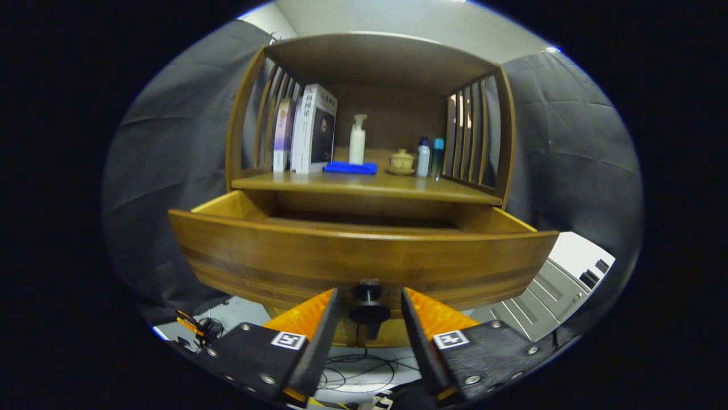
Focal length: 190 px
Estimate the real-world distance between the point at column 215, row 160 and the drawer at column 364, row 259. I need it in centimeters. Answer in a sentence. Measured point to point, the point at column 215, row 160 and the drawer at column 364, row 259 are 99.9 centimeters apart.
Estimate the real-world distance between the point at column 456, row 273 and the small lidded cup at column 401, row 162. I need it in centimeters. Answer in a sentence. Measured point to point, the point at column 456, row 273 and the small lidded cup at column 401, row 162 are 41.4 centimeters apart.
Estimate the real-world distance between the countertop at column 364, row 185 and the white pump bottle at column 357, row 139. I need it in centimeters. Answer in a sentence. Measured point to point, the countertop at column 364, row 185 and the white pump bottle at column 357, row 139 are 26.1 centimeters apart.
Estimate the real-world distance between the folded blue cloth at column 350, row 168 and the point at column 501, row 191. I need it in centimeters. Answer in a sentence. Measured point to point, the folded blue cloth at column 350, row 168 and the point at column 501, row 191 are 37.2 centimeters apart.
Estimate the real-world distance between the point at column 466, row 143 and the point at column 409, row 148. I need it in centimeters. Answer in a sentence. Measured point to point, the point at column 466, row 143 and the point at column 409, row 148 are 22.0 centimeters apart.
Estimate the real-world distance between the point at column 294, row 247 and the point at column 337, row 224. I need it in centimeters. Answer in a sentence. Measured point to point, the point at column 294, row 247 and the point at column 337, row 224 are 28.8 centimeters apart.
